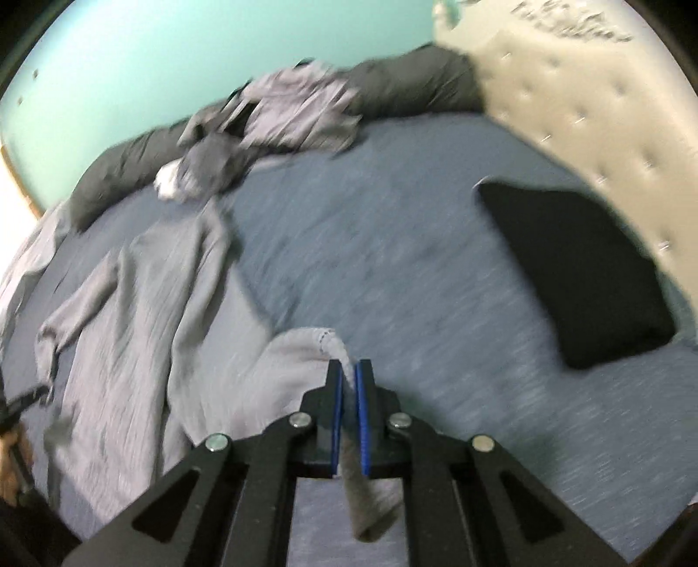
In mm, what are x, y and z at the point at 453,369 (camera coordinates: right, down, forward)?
(99, 67, 233)

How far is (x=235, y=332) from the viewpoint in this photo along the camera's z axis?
11.39 inches

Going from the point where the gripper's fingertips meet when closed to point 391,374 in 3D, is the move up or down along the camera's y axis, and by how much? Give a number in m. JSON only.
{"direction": "down", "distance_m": 0.036}

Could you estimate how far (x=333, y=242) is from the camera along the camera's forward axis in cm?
37.8

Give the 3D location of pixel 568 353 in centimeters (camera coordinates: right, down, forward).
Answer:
(22.1, 5.6, 19.6)

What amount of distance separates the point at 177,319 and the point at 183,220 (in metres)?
0.34

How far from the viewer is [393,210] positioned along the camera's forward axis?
0.40m

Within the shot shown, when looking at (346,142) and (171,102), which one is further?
(171,102)

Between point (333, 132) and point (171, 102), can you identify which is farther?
point (171, 102)

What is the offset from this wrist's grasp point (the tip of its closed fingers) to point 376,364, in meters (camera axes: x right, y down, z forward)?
(0.026, 0.028, 0.124)

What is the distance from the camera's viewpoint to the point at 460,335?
253mm

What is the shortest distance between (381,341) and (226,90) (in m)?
1.24

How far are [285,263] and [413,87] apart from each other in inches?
26.74

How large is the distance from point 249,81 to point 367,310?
0.89 m

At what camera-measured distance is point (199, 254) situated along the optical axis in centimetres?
37.6

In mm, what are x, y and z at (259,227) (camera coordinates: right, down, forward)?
(-153, -123, 438)

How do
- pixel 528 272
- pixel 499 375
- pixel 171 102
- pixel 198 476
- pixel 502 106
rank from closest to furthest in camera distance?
pixel 198 476, pixel 499 375, pixel 528 272, pixel 502 106, pixel 171 102

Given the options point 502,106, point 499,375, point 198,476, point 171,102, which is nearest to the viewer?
point 198,476

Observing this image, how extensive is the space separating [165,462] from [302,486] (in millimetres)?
151

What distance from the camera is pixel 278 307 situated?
1.052 feet

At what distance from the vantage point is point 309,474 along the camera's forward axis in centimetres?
6.6

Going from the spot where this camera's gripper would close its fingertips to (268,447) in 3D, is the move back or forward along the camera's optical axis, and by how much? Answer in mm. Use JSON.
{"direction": "back", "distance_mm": 64}

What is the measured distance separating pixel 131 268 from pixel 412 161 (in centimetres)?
61.4

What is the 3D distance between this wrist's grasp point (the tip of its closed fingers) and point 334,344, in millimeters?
17

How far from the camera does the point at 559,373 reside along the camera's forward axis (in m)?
0.19

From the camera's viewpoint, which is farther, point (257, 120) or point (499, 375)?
point (257, 120)

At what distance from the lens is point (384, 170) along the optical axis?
19.52 inches
